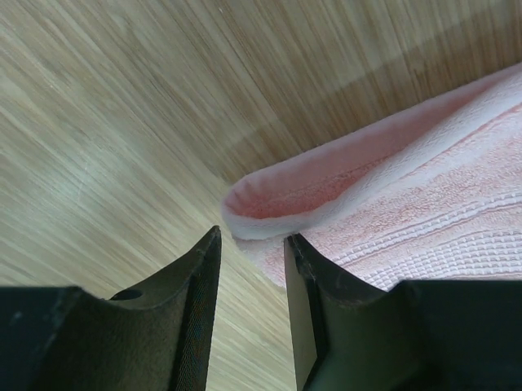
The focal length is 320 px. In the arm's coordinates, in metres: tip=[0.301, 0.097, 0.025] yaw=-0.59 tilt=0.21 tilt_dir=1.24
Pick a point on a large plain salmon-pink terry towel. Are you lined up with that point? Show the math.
Large plain salmon-pink terry towel: pixel (413, 195)
Spot straight below the gripper: (254, 236)
Gap right in the picture ≈ 0.068 m
Gap up in the picture ≈ 0.025 m
Picture right, in the arm's axes = (cos(yaw), sin(yaw)) = (cos(-0.59), sin(-0.59)) = (0.831, -0.556)
Picture up, in the arm's axes = (-sin(yaw), cos(yaw)) = (0.556, 0.831)
Move = gap right * picture right + gap up * picture up = 0.068 * (0.831, -0.556) + 0.025 * (0.556, 0.831) = (0.070, -0.017) m
New position = tip + move = (0.301, 0.097) + (0.070, -0.017) = (0.371, 0.080) m
Length of the move = sqrt(0.070^2 + (-0.017)^2) = 0.072 m
Lined up (within 0.02 m)? 0.072 >= 0.02, so no
